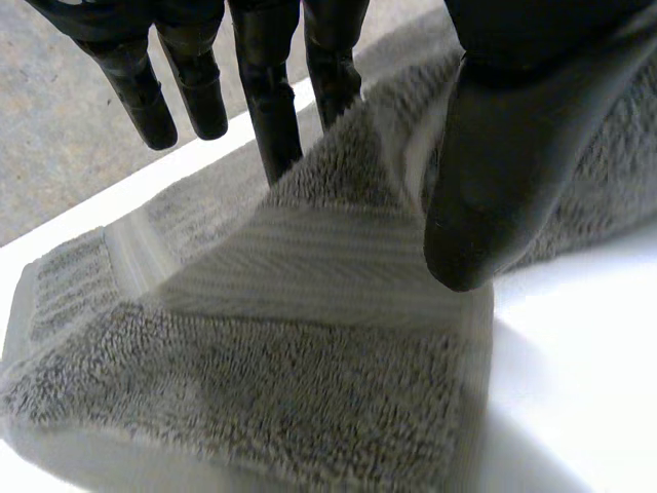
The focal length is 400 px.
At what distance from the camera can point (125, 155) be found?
23.42 inches

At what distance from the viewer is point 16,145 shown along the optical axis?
1.742ft

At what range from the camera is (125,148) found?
1.942 feet

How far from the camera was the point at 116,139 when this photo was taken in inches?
22.94

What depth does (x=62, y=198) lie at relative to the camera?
0.57 meters

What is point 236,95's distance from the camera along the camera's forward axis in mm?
640

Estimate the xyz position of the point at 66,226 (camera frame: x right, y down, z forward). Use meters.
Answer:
(-0.343, -0.031, 0.520)

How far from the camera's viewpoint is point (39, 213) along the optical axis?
1.859 feet

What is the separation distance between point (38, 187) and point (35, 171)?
0.90 inches

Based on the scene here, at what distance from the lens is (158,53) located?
0.57 meters

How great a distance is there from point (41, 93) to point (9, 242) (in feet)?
0.69

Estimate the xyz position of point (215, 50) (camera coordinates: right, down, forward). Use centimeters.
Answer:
(-17.3, -30.1, 60.6)

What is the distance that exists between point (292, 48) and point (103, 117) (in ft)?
1.02

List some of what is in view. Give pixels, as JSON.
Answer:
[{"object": "towel", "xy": [307, 339]}]
